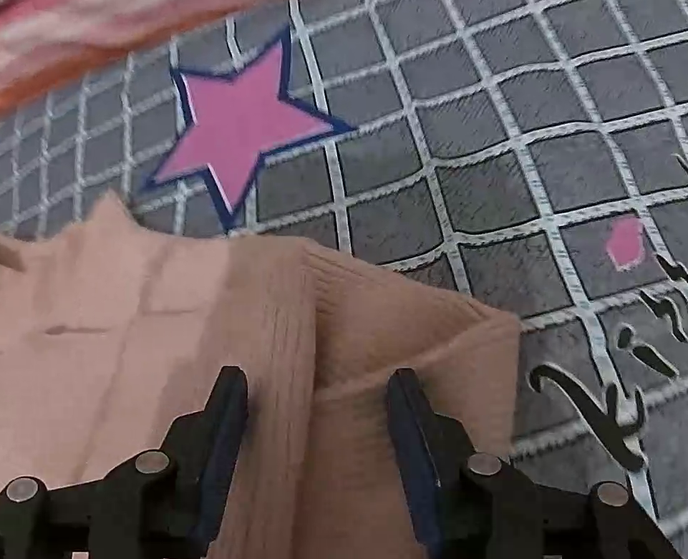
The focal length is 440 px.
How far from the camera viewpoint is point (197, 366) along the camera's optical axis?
0.139m

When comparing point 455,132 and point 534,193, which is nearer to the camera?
point 534,193

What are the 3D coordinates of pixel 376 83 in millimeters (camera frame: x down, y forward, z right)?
(-99, 209, 18)

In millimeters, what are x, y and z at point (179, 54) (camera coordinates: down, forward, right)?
(-144, 244, -104)

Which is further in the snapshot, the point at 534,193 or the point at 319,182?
the point at 319,182

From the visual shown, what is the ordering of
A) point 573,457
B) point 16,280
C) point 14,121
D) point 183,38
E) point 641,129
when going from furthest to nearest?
point 14,121, point 183,38, point 16,280, point 641,129, point 573,457

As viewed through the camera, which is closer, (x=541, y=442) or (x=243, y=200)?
(x=541, y=442)

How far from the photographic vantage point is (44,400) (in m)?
0.158

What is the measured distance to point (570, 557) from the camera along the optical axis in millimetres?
66

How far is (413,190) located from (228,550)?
0.145 metres

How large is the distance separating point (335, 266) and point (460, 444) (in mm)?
79

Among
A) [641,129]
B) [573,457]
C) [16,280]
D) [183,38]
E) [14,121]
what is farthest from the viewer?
[14,121]

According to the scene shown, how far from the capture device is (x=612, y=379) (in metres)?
0.114

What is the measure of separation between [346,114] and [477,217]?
0.089 meters

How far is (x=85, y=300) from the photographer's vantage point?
0.611ft

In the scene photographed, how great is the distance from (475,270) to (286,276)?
6.5 centimetres

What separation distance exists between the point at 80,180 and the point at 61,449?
0.612ft

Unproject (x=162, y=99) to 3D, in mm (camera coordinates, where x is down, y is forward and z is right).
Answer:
(-112, 244, -113)

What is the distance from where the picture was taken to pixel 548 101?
17.0 cm

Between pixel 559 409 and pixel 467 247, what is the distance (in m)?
0.066

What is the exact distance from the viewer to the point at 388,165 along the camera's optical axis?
187 mm

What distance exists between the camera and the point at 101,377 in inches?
6.19

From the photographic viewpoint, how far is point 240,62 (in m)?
0.233
